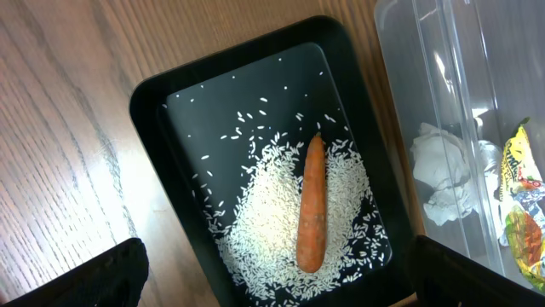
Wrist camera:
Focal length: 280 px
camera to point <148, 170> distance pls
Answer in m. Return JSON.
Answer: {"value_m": 0.258}
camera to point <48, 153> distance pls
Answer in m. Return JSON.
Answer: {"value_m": 0.244}
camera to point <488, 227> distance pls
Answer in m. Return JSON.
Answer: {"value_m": 0.265}
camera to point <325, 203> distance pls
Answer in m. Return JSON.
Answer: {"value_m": 0.265}
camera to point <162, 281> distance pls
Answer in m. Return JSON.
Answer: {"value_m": 0.272}
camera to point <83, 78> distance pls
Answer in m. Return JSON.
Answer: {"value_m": 0.241}
